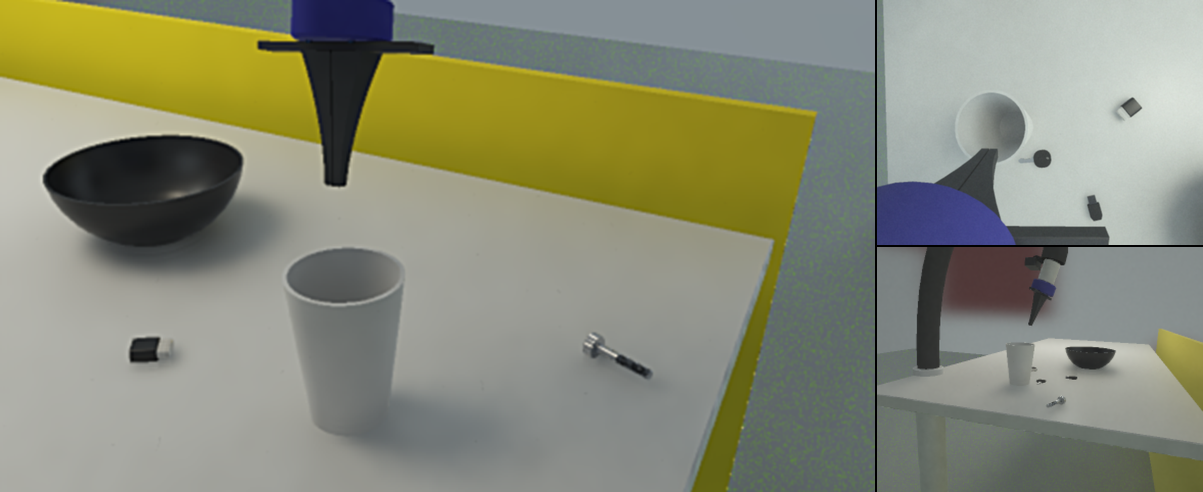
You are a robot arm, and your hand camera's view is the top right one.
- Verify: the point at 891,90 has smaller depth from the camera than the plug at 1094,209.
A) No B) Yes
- A
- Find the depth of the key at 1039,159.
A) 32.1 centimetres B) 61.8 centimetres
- A
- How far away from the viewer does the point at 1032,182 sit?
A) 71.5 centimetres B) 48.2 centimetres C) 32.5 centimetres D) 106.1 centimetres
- C
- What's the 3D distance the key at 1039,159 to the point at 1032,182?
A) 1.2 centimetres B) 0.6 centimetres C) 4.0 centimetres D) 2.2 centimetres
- C
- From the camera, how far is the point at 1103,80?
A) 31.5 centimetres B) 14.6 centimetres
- A
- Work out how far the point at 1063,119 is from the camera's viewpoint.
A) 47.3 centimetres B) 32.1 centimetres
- B
